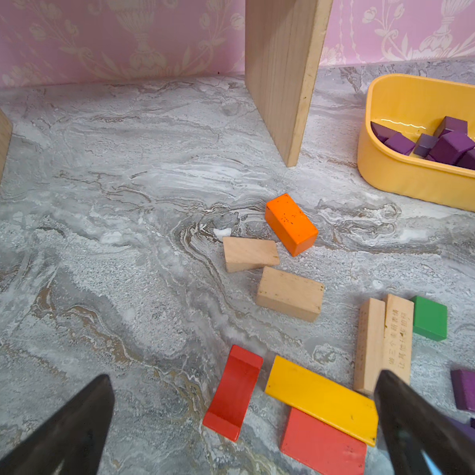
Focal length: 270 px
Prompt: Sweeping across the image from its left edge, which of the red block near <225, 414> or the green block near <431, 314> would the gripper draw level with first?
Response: the red block

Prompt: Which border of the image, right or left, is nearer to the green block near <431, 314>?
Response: right

